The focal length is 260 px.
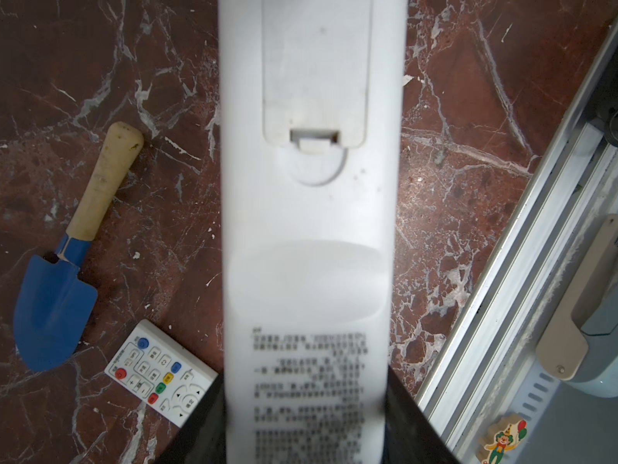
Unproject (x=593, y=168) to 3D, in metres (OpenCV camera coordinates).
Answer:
(0.269, -0.056, 0.246)

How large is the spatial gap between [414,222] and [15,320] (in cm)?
35.1

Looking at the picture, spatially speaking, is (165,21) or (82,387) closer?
(165,21)

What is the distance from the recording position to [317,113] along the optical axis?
0.204 feet

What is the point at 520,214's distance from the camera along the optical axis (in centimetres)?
24.6

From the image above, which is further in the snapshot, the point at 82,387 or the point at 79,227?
the point at 82,387

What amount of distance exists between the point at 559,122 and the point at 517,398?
0.829 ft

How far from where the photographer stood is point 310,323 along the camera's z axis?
68 mm

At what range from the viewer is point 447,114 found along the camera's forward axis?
0.230 meters

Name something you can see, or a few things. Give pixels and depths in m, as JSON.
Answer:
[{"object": "long white plastic remote control", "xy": [308, 224], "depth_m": 0.065}]

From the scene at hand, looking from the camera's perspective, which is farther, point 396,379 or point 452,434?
point 452,434

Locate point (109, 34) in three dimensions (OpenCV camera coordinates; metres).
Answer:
(-0.155, -0.144, 0.201)

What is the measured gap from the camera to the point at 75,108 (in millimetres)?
204

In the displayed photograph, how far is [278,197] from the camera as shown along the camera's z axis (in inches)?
2.52

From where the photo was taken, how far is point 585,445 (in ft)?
0.912

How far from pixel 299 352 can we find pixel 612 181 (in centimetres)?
34.6

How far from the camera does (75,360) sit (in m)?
0.226

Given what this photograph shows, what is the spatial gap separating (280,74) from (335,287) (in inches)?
1.98
